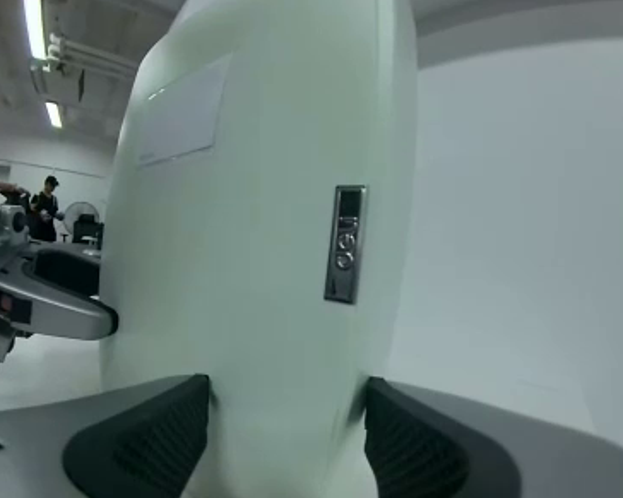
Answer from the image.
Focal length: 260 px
Q1. The slab near (259, 266) is how far from the camera? Round it. Say it as you would aloud.
A1. Nine centimetres

Q2. So how far away from us is the small dark tag near (344, 247) in this picture? Round it. Say it as you would aloud.
A2. Eight centimetres

Q3. How far from the small dark tag near (344, 247) is pixel (377, 55)? Round it. Say it as you would aloud.
A3. Seven centimetres

Q4. What's the camera's distance to pixel (124, 45)? Round it. Say it as you would aloud.
A4. Two hundred thirty-one centimetres

Q5. depth from camera for pixel (331, 355)
Round it. Say it as you would aloud.
A5. Eight centimetres

